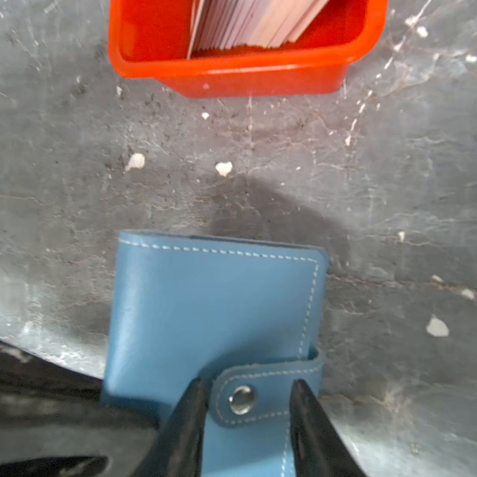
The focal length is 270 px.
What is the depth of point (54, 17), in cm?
16.0
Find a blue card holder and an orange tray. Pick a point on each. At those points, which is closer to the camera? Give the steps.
Blue card holder: at (216, 307), depth ≈ 8.7 cm
Orange tray: at (150, 35), depth ≈ 11.2 cm
Comparison: 8.7 < 11.2
Answer: blue card holder
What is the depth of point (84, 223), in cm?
15.6
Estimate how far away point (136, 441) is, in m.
0.085
